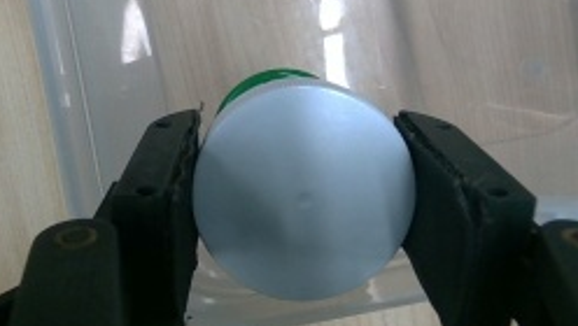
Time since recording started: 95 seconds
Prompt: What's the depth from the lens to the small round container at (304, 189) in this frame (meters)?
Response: 0.088 m from the camera.

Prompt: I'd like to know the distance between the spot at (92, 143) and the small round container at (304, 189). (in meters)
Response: Looks like 0.135 m.

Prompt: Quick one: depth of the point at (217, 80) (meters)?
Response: 0.195 m, roughly.

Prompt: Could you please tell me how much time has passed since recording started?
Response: 95 seconds have passed since recording started.

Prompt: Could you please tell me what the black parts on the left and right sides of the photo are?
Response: Gripper fingers

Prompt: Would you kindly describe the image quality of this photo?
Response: The photo is somewhat soft and low in resolution, with a few bright reflections near the top.

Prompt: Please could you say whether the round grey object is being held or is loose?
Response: It is being held between the two gripper fingers.

